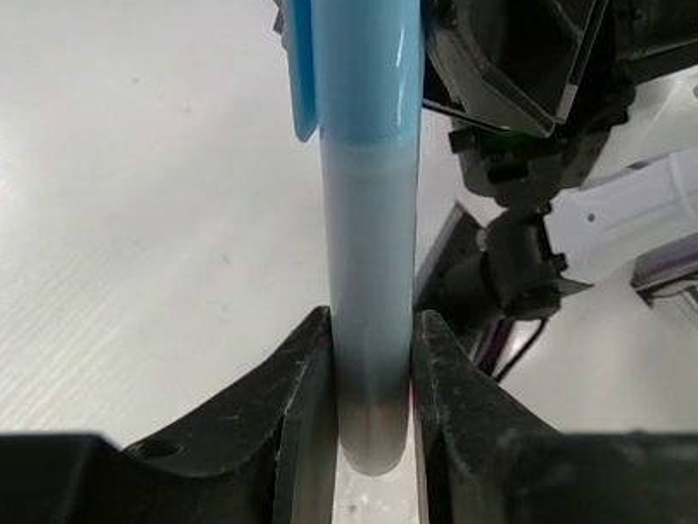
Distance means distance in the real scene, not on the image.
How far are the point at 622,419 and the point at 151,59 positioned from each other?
610mm

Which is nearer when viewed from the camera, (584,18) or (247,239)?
(584,18)

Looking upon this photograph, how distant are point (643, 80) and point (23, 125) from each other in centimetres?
38.0

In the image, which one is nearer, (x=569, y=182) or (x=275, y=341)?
(x=569, y=182)

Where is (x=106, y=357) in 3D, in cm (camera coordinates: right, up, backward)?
(-15.0, -5.9, -43.2)

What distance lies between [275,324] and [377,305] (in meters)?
0.409

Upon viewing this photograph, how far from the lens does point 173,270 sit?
480 mm

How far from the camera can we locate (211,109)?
21.56 inches

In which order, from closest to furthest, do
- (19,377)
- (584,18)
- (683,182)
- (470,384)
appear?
1. (470,384)
2. (584,18)
3. (19,377)
4. (683,182)

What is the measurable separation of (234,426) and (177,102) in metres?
0.482

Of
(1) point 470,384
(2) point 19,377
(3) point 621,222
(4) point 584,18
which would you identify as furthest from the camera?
(3) point 621,222

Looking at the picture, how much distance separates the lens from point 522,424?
0.264ft

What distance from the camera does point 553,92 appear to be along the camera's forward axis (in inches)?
5.92

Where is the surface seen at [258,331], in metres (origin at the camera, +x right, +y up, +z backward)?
(-0.066, -0.050, -0.503)

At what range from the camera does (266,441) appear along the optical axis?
0.077 metres

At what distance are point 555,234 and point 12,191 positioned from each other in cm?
37.2

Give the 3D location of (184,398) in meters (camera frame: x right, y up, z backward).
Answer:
(-0.107, -0.089, -0.453)

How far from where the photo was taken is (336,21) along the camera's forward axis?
0.276ft

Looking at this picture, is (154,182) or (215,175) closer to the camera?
(154,182)

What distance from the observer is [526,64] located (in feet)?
0.480

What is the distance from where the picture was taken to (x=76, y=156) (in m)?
0.466

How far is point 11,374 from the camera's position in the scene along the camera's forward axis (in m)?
0.397

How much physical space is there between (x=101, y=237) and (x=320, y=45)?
1.315 feet
